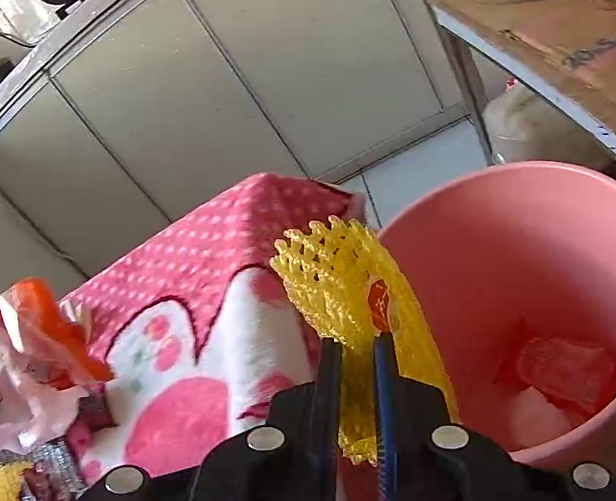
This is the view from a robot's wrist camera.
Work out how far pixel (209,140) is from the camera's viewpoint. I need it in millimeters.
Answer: 1124 mm.
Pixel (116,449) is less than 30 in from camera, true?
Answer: Yes.
